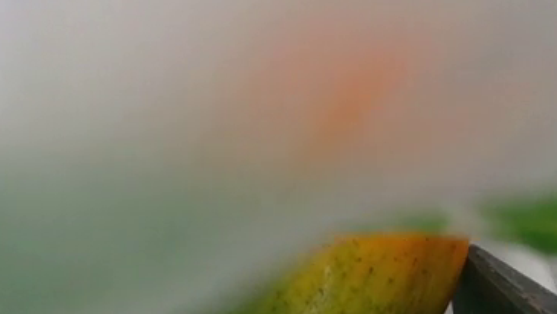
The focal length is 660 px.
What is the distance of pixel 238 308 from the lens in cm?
10.3

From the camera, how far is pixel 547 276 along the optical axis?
19.0 cm

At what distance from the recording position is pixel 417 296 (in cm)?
11.1

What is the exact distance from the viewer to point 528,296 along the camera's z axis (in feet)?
0.336

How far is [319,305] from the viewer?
103mm
